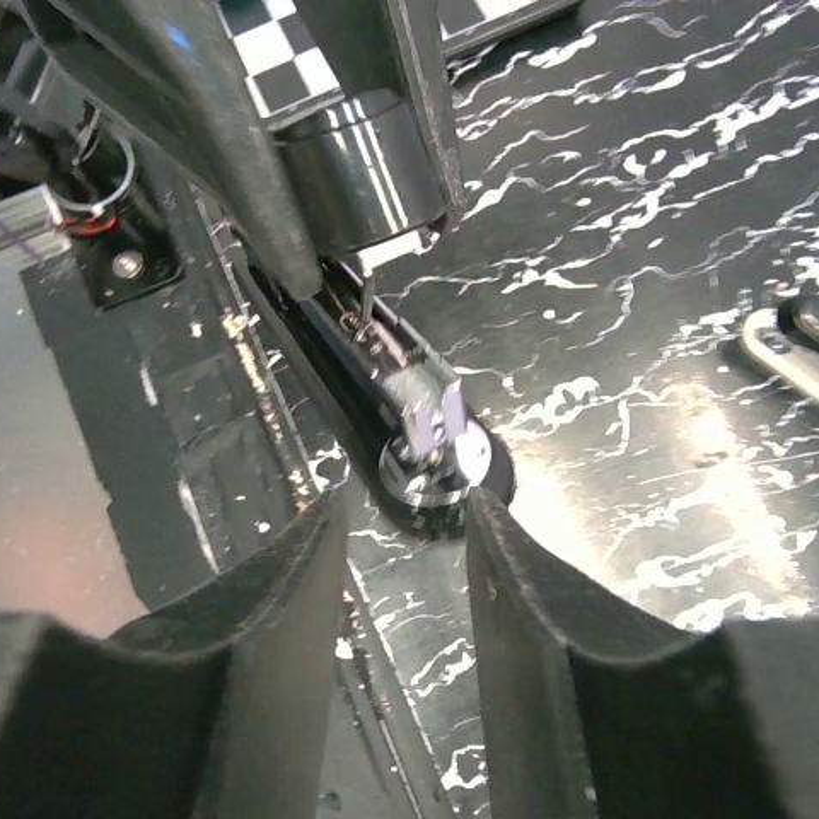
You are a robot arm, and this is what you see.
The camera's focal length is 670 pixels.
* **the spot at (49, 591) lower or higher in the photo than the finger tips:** lower
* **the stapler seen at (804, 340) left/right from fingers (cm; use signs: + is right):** +24.9
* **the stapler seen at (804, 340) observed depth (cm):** 41.9
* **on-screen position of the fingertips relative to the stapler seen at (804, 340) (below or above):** below
